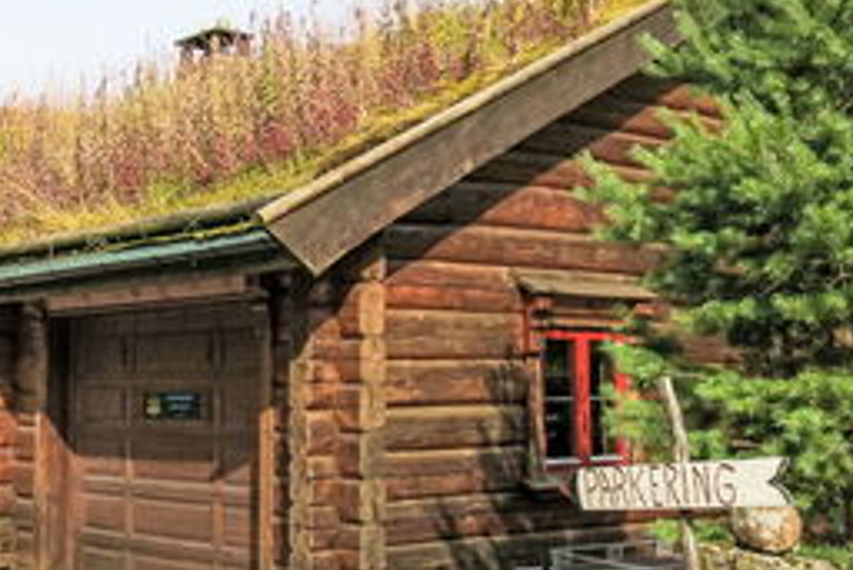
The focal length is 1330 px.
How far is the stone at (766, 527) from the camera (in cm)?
571.9
